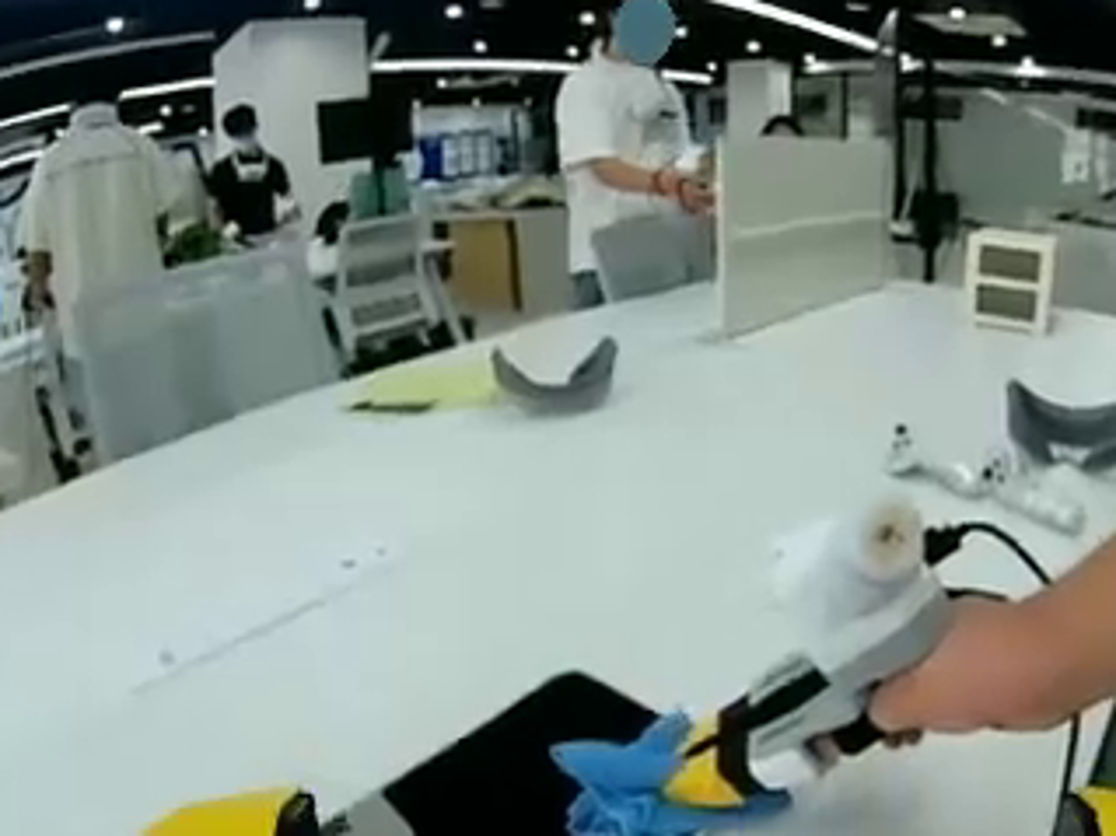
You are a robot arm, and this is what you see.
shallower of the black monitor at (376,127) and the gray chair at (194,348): The gray chair.
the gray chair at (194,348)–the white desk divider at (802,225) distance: 1.179 metres.
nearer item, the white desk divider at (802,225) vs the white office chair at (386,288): The white desk divider.
